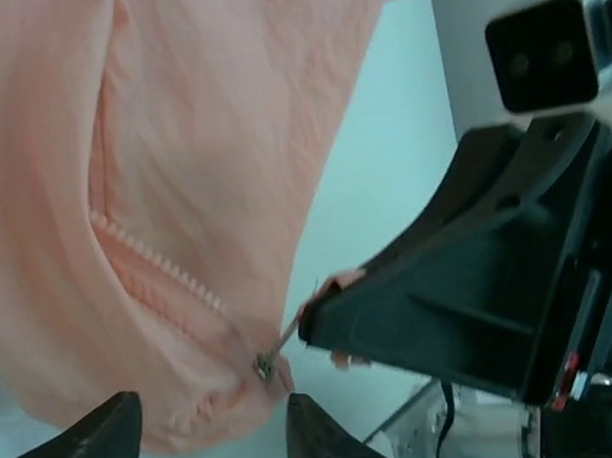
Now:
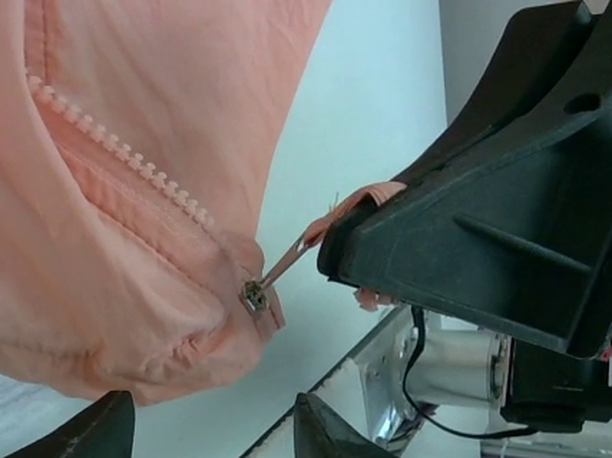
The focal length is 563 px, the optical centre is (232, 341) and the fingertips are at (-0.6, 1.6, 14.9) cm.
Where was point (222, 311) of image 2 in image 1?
[235, 376]
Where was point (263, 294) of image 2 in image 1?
[271, 363]
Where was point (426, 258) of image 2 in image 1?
[387, 327]
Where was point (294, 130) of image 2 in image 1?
[314, 228]
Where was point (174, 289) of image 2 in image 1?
[195, 360]
